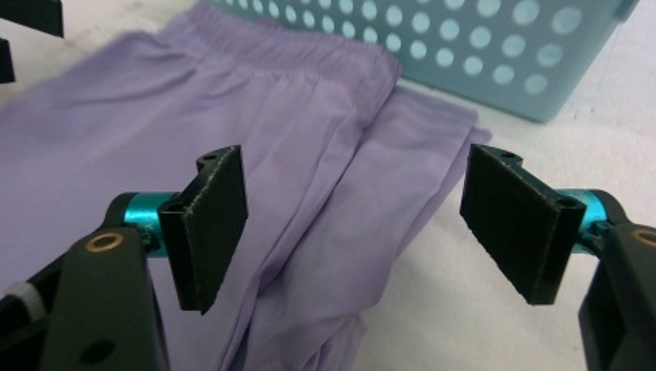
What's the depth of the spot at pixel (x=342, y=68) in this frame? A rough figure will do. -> approximately 6 inches
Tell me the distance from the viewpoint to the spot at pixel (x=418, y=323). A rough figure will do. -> approximately 5 inches
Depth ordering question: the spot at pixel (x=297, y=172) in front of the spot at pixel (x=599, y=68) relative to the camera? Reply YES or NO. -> YES
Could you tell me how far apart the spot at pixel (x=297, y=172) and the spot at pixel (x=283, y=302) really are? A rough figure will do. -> approximately 2 inches
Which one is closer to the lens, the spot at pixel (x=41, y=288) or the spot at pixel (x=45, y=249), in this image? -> the spot at pixel (x=41, y=288)
